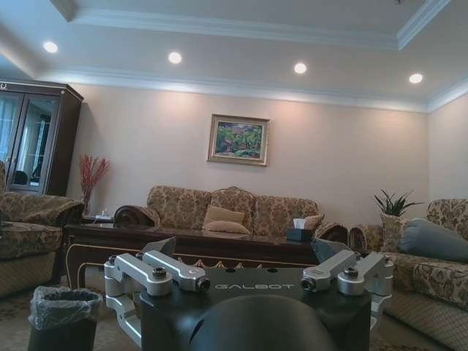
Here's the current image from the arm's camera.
breadth of the framed painting at (239, 140) ... 0.77 meters
the framed painting at (239, 140) range from camera ... 3.86 meters
closer: the trash bin at (62, 315) or the table at (183, 245) ... The trash bin
the trash bin at (62, 315) distance from the table at (183, 245) ... 0.66 meters
